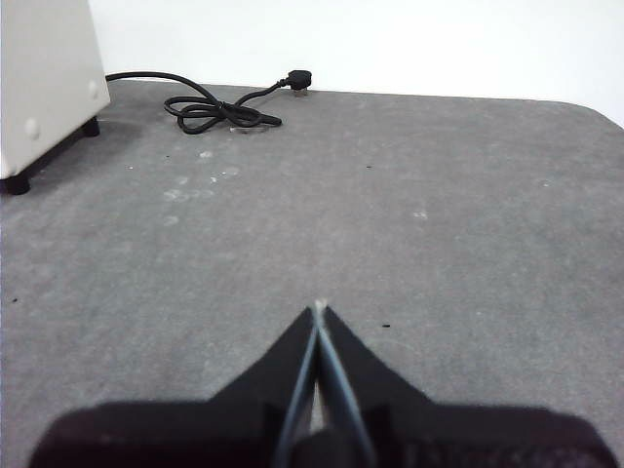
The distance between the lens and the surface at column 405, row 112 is 0.64 meters.
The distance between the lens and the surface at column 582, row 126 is 0.62 meters.
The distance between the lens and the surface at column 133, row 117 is 0.57 meters.
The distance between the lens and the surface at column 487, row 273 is 0.34 meters.
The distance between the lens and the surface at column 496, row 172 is 0.49 meters.
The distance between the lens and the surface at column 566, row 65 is 0.67 meters.
